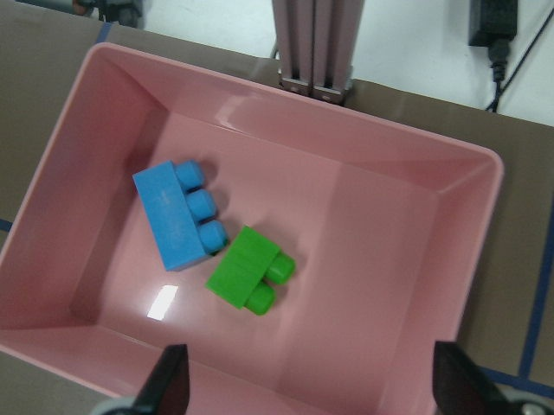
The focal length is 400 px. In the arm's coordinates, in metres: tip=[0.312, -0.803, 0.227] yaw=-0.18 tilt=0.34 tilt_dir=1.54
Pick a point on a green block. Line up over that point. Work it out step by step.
Green block: at (253, 259)
Going straight down, the gripper lands at: (306, 323)
Offset right in the image: about -0.044 m
Offset up in the image: about 0.056 m
Image right, in the arm's axes = (cos(yaw), sin(yaw)) = (cos(-0.18), sin(-0.18)) = (0.984, -0.179)
Image up, in the arm's axes = (-sin(yaw), cos(yaw)) = (0.179, 0.984)
Move = offset right * image right + offset up * image up = -0.044 * (0.984, -0.179) + 0.056 * (0.179, 0.984) = (-0.033, 0.063) m
Goal = tip + move = (0.312, -0.803) + (-0.033, 0.063) = (0.279, -0.740) m
Distance to move = sqrt((-0.033)^2 + 0.063^2) = 0.071 m
Lined up before the move (within 0.02 m)? 0.071 >= 0.02, so no
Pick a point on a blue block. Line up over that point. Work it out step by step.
Blue block: at (179, 207)
Going straight down, the gripper lands at: (306, 323)
Offset right in the image: about -0.108 m
Offset up in the image: about 0.103 m
Image right, in the arm's axes = (cos(yaw), sin(yaw)) = (cos(-0.18), sin(-0.18)) = (0.984, -0.179)
Image up, in the arm's axes = (-sin(yaw), cos(yaw)) = (0.179, 0.984)
Move = offset right * image right + offset up * image up = -0.108 * (0.984, -0.179) + 0.103 * (0.179, 0.984) = (-0.088, 0.121) m
Goal = tip + move = (0.312, -0.803) + (-0.088, 0.121) = (0.224, -0.682) m
Distance to move = sqrt((-0.088)^2 + 0.121^2) = 0.150 m
Lined up before the move (within 0.02 m)? 0.150 >= 0.02, so no
